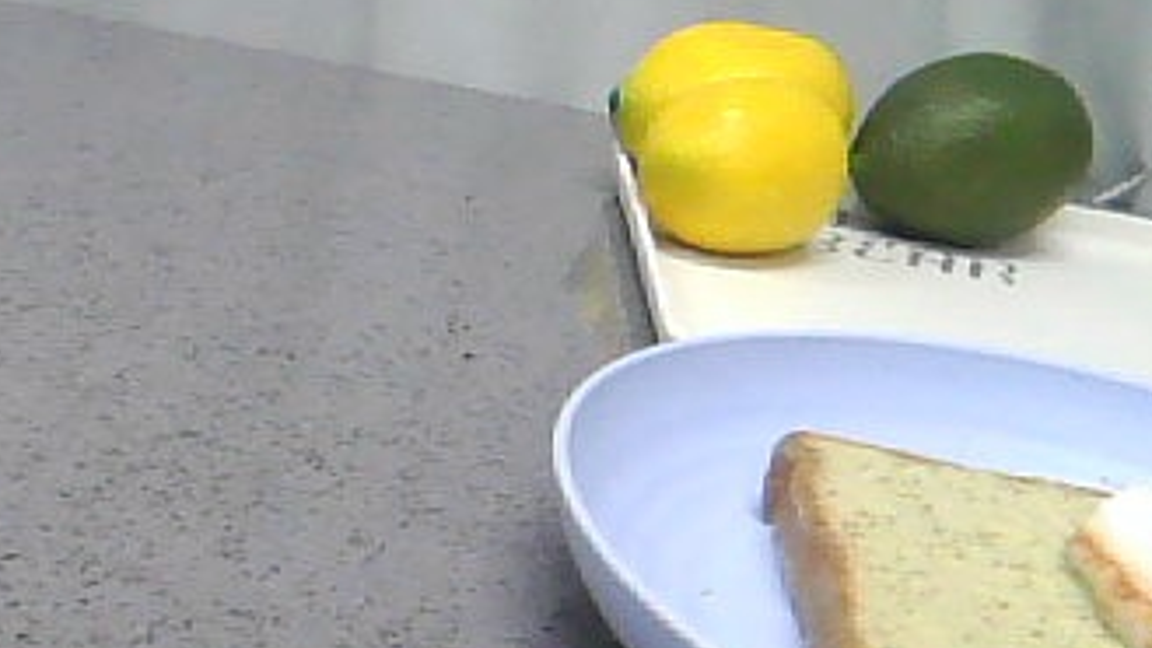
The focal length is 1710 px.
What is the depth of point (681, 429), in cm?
37.1
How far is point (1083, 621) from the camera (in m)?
0.303
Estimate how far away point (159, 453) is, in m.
0.360
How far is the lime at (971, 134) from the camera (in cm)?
58.8
